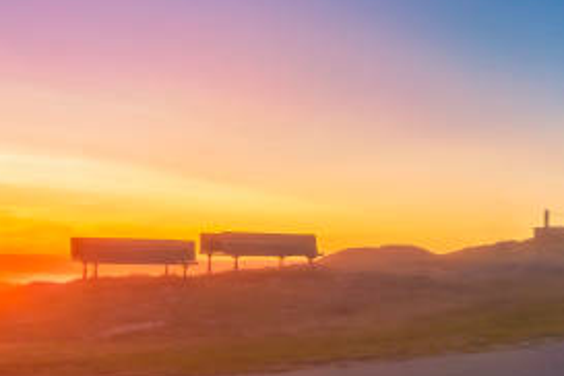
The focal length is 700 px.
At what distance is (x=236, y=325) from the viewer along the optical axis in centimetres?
2182

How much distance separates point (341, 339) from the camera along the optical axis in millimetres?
18273

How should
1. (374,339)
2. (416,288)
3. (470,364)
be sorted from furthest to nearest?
(416,288), (374,339), (470,364)

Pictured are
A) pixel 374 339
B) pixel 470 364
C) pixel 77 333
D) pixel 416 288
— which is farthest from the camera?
pixel 416 288

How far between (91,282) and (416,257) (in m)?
21.1

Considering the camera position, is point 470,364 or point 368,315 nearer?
point 470,364

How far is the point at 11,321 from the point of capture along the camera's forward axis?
22508 mm

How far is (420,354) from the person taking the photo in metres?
14.8

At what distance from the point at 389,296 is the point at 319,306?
314 cm

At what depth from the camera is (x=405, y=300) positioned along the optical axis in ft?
82.6

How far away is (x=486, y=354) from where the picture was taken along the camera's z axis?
14296mm

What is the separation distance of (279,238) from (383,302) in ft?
24.3

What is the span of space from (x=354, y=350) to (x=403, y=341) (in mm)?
1673

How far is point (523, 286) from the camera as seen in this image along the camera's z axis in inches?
1088

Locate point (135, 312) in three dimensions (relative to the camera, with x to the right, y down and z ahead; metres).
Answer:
(-4.44, 3.93, 23.13)

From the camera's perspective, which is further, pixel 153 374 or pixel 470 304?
pixel 470 304

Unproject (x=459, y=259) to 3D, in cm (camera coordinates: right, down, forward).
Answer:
(1025, 414, 3931)

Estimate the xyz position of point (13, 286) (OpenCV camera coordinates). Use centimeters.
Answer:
(-962, 361, 2784)

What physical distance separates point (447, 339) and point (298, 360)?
13.5ft

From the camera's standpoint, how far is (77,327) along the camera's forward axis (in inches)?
853

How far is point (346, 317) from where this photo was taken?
75.2 ft

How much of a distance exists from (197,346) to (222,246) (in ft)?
39.3

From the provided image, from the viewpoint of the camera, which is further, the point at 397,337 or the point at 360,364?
the point at 397,337
